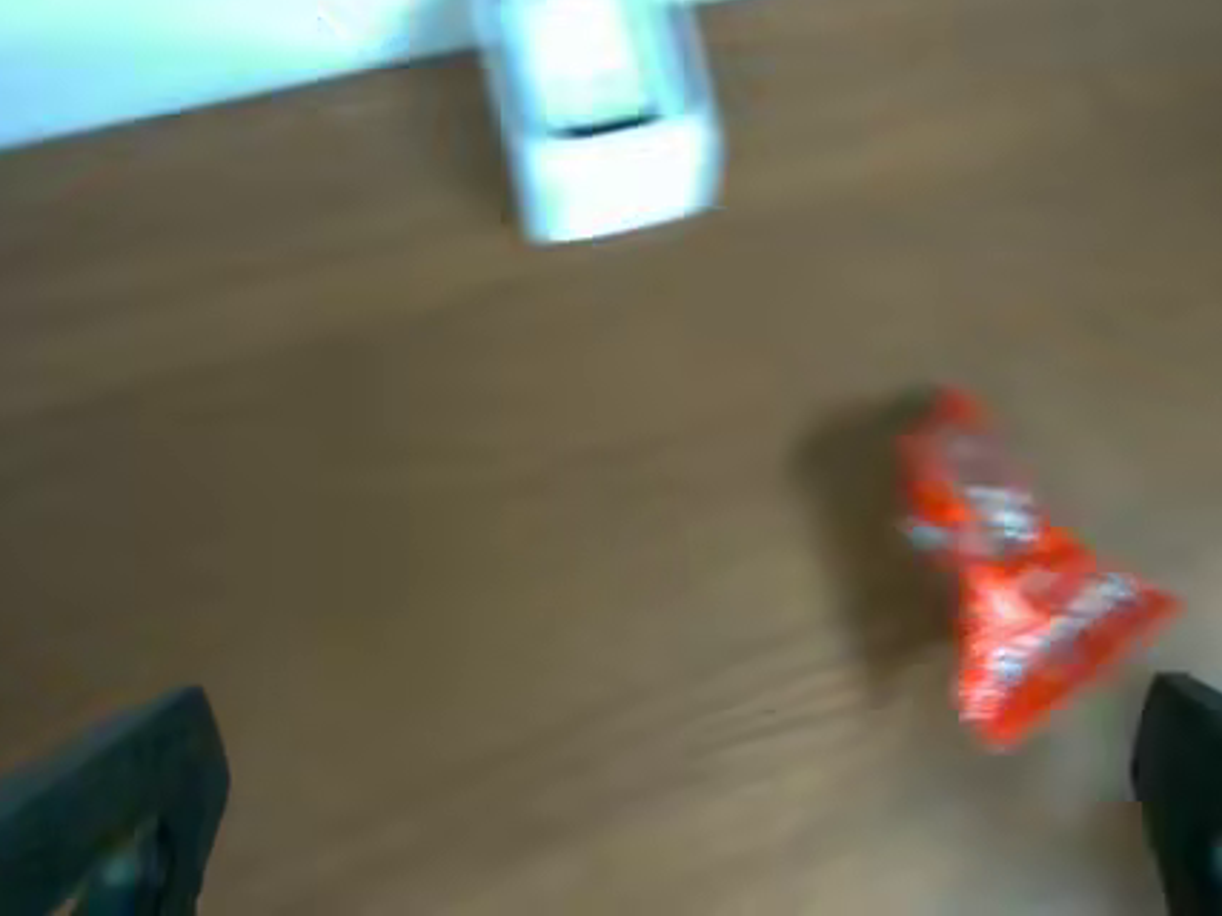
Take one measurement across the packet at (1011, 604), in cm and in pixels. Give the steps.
Physical span ~ 12.8 cm
Edges: (898, 493), (1092, 684)
Apparent span = sqrt((1092 - 898)**2 + (684 - 493)**2) = 272 px
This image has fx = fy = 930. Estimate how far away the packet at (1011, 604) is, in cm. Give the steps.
Depth = focal length * physical span / apparent span = 930 * 12.8 / 272 = 43.8 cm
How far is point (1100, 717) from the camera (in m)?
0.463
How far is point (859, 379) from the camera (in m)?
0.506
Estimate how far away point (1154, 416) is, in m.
0.519
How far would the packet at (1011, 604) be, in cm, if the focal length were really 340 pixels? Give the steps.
Depth = focal length * physical span / apparent span = 340 * 12.8 / 272 = 16.0 cm
